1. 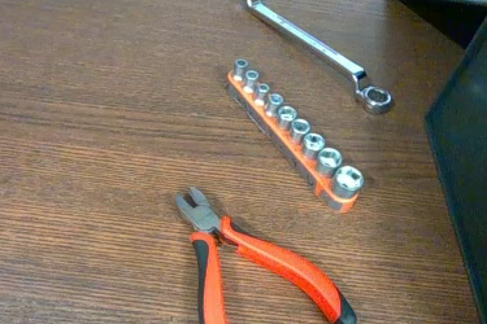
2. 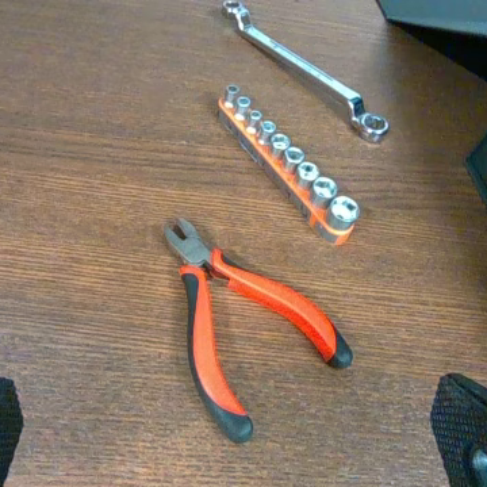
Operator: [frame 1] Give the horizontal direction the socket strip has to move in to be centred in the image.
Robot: left
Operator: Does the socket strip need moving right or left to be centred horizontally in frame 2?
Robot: left
